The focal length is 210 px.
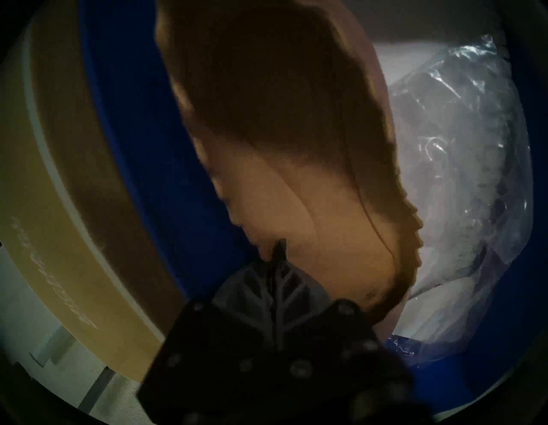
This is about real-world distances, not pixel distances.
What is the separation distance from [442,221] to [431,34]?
10.4cm

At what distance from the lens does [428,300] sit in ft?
0.489

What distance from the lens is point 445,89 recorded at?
8.3 cm

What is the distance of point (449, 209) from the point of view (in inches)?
4.40

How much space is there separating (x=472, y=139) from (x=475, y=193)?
36 mm

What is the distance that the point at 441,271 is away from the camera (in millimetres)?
136

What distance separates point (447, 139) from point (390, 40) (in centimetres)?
5.7

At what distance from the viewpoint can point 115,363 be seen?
0.132 metres

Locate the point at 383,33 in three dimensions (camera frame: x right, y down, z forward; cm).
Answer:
(5.2, -8.1, 8.1)

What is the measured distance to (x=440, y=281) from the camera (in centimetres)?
14.1

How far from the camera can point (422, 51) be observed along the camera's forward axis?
7.9cm

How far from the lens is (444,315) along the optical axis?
149 mm

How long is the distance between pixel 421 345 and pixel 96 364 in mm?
365

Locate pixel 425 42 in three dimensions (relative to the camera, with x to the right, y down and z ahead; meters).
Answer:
(0.072, -0.077, 0.076)

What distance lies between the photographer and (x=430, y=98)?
0.088 meters

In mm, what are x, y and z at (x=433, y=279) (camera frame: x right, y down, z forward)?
(124, 55, 141)
